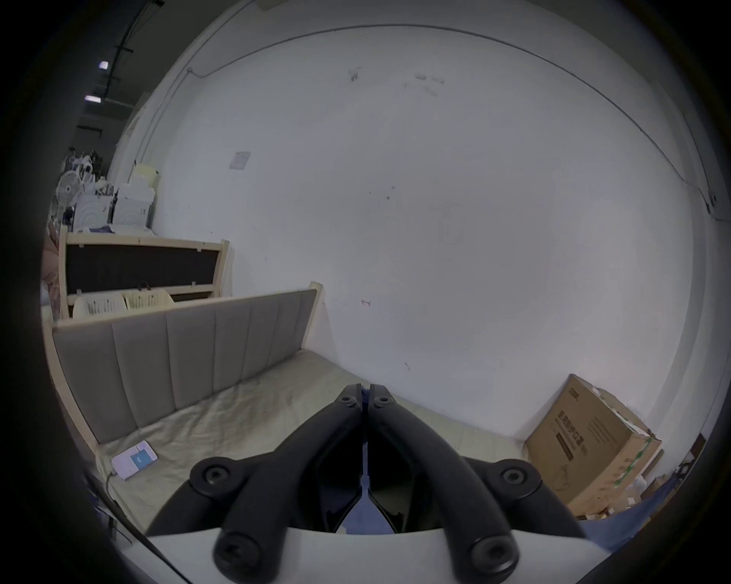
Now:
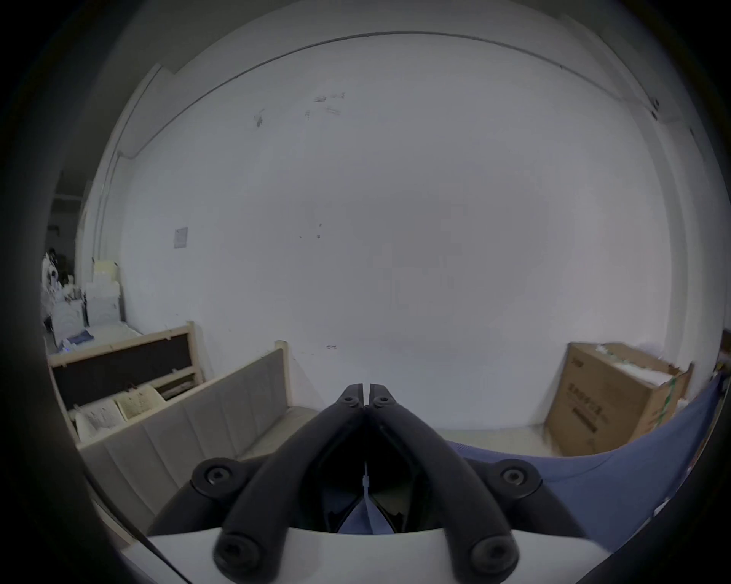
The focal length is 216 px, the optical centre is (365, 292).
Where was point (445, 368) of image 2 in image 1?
[462, 355]
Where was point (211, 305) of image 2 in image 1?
[253, 230]
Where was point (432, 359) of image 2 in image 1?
[453, 343]
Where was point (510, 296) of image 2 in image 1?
[537, 311]
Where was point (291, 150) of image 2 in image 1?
[382, 113]
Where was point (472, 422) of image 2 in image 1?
[465, 415]
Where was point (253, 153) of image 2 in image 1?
[342, 103]
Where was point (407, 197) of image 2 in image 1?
[479, 192]
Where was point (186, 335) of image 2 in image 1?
[217, 253]
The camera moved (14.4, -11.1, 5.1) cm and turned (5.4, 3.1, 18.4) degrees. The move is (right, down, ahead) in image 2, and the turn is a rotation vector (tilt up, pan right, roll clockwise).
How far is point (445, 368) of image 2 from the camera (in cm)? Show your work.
Match in image 1: (462, 355)
Lens distortion: too large to triangulate
Depth by eye ≈ 92.8 cm
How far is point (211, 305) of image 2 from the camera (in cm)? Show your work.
Match in image 1: (253, 230)
Lens distortion: too large to triangulate
Depth by eye ≈ 121.1 cm
